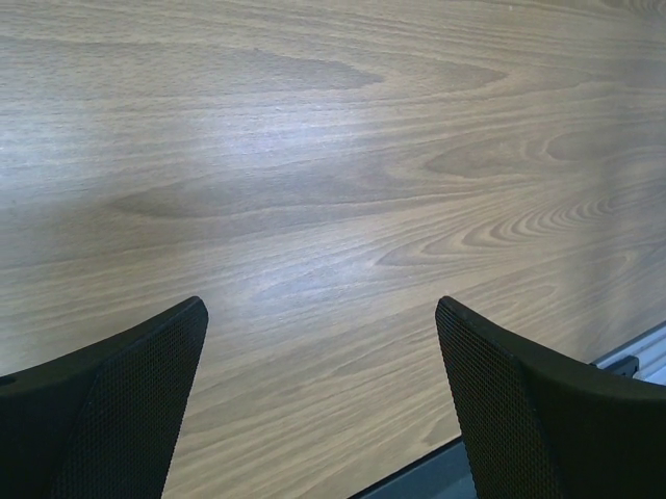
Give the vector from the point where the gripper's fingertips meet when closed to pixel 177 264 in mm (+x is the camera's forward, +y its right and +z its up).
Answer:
(81, -83, 13)

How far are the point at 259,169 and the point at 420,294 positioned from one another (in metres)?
0.17

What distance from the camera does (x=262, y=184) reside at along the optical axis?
9.84 inches

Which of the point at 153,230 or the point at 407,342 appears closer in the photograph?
the point at 153,230

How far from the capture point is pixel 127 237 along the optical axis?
0.22 meters

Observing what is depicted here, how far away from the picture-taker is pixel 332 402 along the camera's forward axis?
11.79 inches

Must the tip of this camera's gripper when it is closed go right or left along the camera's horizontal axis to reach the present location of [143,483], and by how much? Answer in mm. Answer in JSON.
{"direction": "left", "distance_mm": 42}

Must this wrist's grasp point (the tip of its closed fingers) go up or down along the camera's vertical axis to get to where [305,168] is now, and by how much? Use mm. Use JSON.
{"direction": "up", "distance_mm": 74}

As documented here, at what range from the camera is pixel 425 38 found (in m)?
0.30

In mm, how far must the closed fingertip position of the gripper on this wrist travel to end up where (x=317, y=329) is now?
140

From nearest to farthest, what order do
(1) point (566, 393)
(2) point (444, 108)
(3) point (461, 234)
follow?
(1) point (566, 393), (2) point (444, 108), (3) point (461, 234)

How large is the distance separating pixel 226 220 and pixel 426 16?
0.21 metres

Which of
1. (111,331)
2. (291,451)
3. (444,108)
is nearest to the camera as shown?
(111,331)

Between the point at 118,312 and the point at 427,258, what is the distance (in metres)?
0.22

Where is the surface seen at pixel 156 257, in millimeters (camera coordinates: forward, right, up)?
(224, -99, -2)

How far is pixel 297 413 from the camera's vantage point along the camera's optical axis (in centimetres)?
28.5

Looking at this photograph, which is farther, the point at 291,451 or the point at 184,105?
the point at 291,451

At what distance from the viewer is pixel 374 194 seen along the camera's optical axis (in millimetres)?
293

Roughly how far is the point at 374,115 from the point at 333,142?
0.04 metres

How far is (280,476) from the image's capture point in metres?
0.28

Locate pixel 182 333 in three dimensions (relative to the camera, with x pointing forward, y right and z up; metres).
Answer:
(0.127, -0.048, -0.025)

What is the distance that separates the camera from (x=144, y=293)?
223 millimetres

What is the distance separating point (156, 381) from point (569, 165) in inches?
17.18

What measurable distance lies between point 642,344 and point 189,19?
2.161 feet

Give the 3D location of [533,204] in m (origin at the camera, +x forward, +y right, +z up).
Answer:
(0.391, 0.191, 0.049)

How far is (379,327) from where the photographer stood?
12.30 inches

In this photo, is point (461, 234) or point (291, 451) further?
point (461, 234)
